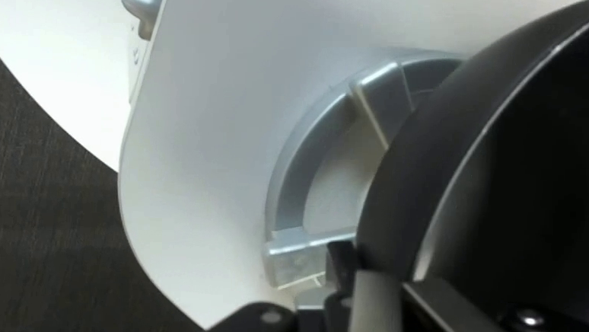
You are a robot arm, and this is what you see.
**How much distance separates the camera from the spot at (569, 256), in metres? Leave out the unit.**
0.220

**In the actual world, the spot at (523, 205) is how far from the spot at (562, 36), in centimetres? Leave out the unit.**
8.8

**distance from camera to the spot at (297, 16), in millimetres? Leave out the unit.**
206

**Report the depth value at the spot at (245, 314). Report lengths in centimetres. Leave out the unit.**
11.7

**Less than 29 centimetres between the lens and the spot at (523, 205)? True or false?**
True

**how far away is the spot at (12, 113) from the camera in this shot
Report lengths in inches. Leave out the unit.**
51.4

